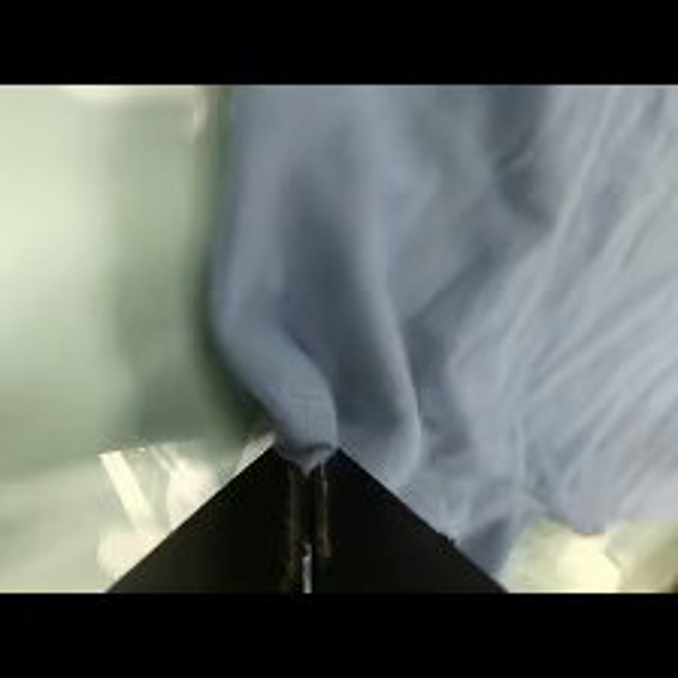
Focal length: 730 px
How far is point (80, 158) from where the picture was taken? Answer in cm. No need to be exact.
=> approx. 12 cm
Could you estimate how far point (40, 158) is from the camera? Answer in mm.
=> approx. 112 mm
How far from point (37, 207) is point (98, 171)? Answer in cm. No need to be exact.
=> approx. 1 cm
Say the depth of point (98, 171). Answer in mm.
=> approx. 119 mm
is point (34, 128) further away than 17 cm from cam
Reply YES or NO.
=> NO
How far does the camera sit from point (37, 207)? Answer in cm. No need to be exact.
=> approx. 12 cm
